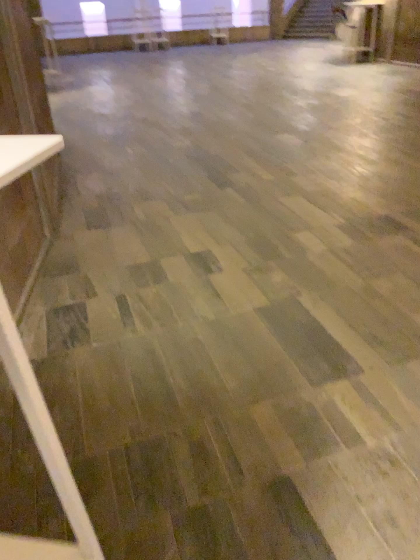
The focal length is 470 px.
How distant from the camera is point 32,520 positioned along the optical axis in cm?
145

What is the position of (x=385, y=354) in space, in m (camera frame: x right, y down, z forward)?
(0.76, 0.35, 2.02)

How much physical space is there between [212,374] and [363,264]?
1.26 m

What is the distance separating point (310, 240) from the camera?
303cm

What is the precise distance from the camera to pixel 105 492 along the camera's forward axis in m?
1.51

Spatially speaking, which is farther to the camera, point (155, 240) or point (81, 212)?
point (81, 212)

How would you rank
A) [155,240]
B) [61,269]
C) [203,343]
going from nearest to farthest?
1. [203,343]
2. [61,269]
3. [155,240]

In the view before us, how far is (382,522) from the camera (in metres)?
1.37

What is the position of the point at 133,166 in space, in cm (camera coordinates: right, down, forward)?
(-74, -106, 461)

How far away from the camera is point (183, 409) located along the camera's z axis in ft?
5.91

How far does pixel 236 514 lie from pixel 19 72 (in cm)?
238

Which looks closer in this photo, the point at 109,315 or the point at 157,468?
the point at 157,468

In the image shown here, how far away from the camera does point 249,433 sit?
168 cm

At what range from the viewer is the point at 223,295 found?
2.49 metres

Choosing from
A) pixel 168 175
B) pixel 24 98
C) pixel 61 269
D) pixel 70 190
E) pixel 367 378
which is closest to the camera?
pixel 367 378

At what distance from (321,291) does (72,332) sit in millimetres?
1296

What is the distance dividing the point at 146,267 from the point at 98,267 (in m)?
0.30

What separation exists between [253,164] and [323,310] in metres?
2.51

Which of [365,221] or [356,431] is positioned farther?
[365,221]

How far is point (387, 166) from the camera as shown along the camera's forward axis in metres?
4.30

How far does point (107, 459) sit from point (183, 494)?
1.00ft

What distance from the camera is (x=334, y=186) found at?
12.8 ft

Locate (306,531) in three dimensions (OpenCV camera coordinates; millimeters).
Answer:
(282, 748, 1359)
